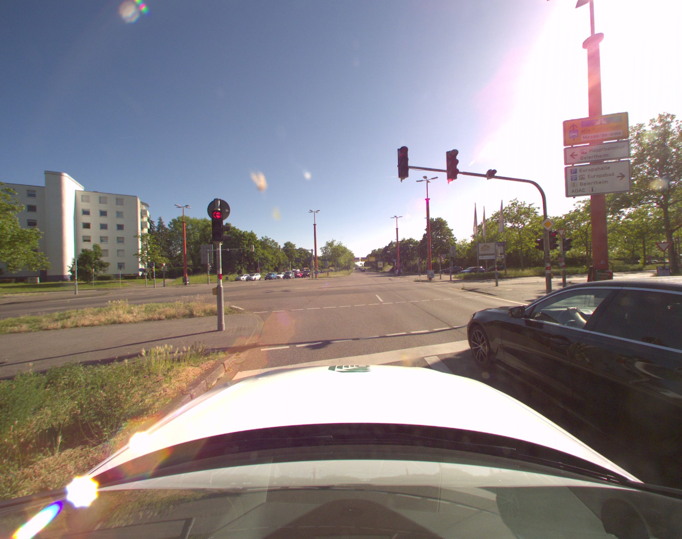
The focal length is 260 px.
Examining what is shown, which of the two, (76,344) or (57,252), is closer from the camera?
(76,344)

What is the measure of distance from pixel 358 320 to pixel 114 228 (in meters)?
69.6

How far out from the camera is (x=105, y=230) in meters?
54.3

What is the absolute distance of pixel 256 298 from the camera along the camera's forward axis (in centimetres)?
1445

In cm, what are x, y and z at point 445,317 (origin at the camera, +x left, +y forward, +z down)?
(-313, 798, 154)

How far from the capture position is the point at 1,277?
4683 centimetres

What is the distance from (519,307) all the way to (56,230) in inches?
2837

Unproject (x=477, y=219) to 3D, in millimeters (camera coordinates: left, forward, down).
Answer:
(-17789, 34574, -6510)

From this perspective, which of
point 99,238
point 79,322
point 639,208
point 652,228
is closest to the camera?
point 79,322

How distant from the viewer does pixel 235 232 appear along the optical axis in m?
64.4

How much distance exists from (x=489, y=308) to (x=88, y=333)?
10031 millimetres

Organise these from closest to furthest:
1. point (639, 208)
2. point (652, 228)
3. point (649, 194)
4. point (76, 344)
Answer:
1. point (76, 344)
2. point (649, 194)
3. point (652, 228)
4. point (639, 208)

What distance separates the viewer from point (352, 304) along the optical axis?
37.3ft

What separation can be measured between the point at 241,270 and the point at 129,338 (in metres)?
65.8

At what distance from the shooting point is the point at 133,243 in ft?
186

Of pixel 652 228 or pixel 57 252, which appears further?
pixel 57 252

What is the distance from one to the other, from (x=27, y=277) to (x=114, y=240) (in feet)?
47.9

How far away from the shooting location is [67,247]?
48.6 m

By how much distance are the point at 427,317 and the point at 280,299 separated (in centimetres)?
832

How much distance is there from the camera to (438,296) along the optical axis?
14124mm

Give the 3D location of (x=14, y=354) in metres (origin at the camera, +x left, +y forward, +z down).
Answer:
(6.86, 5.29, 1.77)

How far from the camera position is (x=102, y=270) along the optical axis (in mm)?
53910
